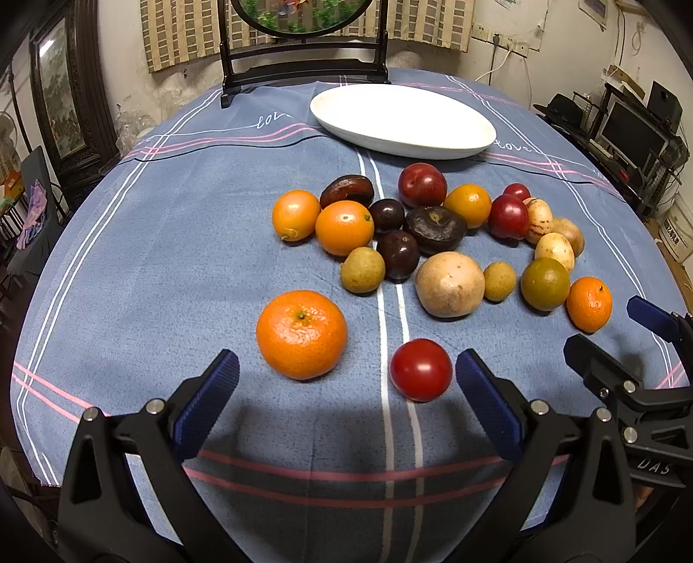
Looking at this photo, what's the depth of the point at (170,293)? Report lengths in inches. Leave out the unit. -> 6.4
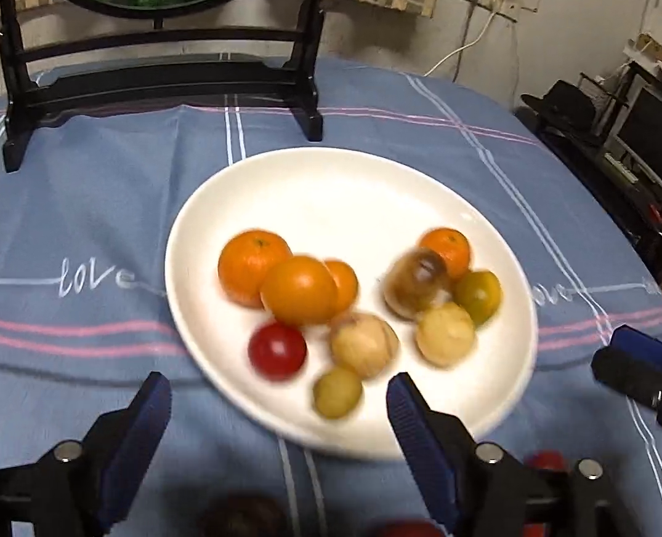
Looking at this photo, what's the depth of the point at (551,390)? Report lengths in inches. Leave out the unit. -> 9.4
